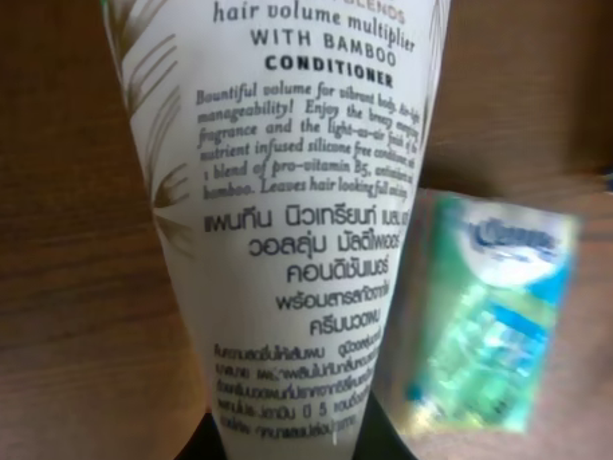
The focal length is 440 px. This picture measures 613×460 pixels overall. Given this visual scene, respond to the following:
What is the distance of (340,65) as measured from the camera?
5.8 centimetres

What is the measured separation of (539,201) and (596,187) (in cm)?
2.7

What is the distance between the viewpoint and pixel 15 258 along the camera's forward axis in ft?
0.412

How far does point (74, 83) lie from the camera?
0.404 ft

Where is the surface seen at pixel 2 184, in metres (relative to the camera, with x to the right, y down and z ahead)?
(-0.087, -0.013, 0.122)

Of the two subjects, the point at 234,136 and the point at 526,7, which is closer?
the point at 234,136

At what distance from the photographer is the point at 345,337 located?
0.060m

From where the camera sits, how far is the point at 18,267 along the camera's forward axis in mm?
126

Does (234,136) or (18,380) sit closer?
(234,136)

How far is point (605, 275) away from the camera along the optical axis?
0.181 meters

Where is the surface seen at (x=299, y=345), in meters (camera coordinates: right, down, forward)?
(-0.001, 0.015, 0.058)

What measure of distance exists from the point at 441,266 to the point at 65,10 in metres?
0.130

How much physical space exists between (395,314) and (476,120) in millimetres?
77

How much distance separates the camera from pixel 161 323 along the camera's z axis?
139mm

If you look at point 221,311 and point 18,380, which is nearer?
point 221,311

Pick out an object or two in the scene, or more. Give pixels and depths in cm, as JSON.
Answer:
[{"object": "tube", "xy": [286, 213], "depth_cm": 5.7}]

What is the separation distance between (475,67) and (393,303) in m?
0.088

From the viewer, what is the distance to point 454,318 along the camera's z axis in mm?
130
